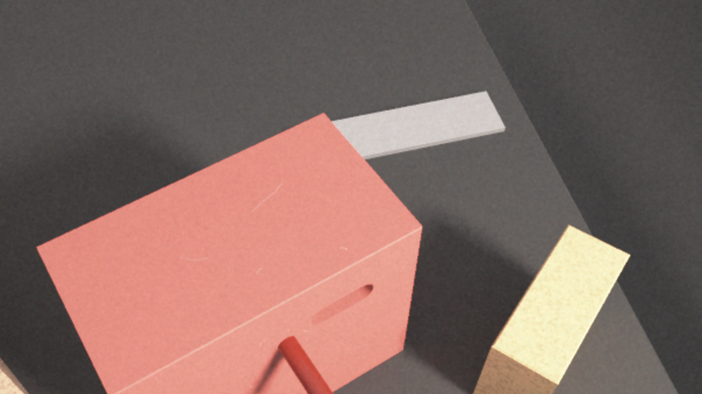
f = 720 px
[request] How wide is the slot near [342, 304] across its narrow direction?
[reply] 1 centimeter
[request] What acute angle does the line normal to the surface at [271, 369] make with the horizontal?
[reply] 0°
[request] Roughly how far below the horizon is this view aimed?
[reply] 52°
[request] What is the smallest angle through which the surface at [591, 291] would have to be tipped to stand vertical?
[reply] 90°
